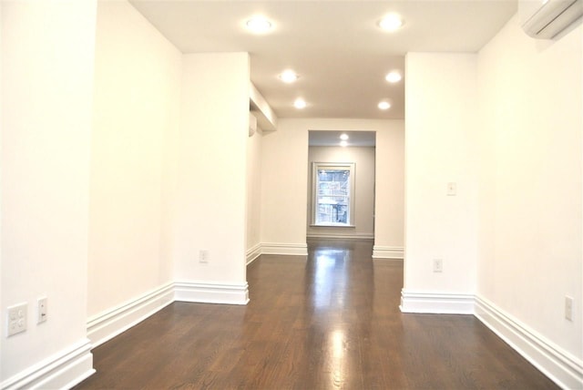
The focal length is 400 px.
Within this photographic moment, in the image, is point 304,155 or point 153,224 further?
point 304,155

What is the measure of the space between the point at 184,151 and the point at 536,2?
115 inches

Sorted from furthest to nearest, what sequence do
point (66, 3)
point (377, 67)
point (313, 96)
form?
point (313, 96), point (377, 67), point (66, 3)

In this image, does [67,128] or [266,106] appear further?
[266,106]

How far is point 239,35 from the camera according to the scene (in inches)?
132

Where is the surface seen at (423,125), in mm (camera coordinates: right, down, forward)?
(1190, -630, 3572)

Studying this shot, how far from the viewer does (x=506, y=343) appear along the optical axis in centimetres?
274

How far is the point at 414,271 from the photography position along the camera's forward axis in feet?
11.7

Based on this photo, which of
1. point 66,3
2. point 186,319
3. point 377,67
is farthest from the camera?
point 377,67

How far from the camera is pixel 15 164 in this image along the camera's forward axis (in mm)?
1637

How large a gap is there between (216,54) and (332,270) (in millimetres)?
3320

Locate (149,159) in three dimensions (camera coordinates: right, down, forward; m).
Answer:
(-1.15, -0.29, 3.20)

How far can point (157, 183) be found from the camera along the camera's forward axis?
11.0 feet

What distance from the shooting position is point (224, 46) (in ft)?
11.7

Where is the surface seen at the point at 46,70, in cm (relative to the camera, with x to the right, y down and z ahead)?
(-111, -56, 179)

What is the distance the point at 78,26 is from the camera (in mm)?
1975

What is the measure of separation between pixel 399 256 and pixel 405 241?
3.49 meters

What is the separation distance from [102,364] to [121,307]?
62 centimetres

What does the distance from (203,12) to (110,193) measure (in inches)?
58.4

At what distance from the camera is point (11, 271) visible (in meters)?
1.64

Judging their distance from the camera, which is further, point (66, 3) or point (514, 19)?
point (514, 19)

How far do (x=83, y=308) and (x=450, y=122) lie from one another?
3.19 metres

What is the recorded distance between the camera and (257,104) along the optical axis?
16.4 ft
